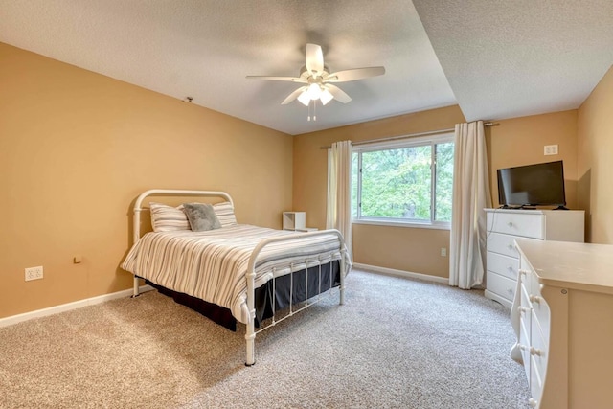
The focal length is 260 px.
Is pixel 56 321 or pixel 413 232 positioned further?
pixel 413 232

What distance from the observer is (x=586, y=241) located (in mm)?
2547

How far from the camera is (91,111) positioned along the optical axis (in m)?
2.77

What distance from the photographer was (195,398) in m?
1.49

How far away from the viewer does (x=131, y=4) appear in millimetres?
1793

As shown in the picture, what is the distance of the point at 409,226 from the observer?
3.96 meters

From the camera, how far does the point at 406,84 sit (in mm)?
2918

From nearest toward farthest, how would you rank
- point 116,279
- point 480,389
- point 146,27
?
point 480,389, point 146,27, point 116,279

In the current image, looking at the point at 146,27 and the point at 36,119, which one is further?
the point at 36,119

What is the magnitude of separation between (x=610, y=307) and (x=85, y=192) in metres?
3.87

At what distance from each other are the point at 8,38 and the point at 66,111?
637 mm

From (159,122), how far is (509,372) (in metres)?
4.23

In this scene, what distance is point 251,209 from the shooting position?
4.50 meters

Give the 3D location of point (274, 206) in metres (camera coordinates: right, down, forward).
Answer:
(-0.61, 0.04, 4.93)

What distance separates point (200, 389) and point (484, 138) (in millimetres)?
3943

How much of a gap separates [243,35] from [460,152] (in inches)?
117

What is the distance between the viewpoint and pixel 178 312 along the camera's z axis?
262cm

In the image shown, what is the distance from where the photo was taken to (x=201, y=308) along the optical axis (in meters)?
2.28

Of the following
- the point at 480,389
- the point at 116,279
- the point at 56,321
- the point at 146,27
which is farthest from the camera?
the point at 116,279

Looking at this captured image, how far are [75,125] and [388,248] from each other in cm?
427

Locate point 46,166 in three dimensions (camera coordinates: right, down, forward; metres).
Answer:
(-2.52, -0.37, 2.50)

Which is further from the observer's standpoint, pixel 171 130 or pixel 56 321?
pixel 171 130

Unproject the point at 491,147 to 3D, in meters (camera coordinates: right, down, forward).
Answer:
(2.41, -0.75, 3.36)
